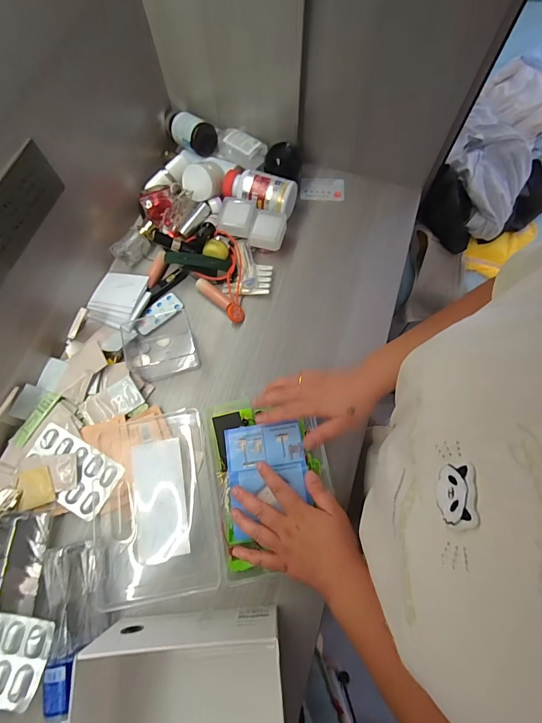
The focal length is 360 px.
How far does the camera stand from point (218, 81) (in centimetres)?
60.5

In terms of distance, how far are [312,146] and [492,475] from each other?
70.6cm

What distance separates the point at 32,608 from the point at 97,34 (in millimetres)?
787

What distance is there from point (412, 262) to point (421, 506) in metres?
0.763

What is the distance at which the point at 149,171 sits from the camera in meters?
0.708

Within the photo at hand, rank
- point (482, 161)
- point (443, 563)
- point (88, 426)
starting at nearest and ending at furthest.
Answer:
point (443, 563) → point (88, 426) → point (482, 161)

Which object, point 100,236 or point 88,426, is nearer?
point 88,426

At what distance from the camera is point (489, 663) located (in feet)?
0.621

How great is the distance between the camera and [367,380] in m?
0.433

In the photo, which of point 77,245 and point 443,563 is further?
point 77,245

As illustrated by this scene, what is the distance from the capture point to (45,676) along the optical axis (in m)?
0.392

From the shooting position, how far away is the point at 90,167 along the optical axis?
2.094 ft

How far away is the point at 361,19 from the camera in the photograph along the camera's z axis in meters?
0.494

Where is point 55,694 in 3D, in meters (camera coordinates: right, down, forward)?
(-0.233, 0.360, 0.385)

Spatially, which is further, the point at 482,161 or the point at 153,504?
the point at 482,161

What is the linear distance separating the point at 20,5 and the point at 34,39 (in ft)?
0.120

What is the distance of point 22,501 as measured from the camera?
48.7cm

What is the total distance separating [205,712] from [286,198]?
0.793 m

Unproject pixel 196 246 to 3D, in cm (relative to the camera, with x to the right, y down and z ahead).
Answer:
(-12.9, -19.9, 61.2)

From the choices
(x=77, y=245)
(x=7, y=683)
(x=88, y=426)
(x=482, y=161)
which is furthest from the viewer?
(x=482, y=161)

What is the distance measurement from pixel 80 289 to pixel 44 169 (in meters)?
0.192

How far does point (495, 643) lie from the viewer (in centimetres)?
19.0

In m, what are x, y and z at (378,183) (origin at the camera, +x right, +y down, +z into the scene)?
(0.208, -0.345, 0.692)
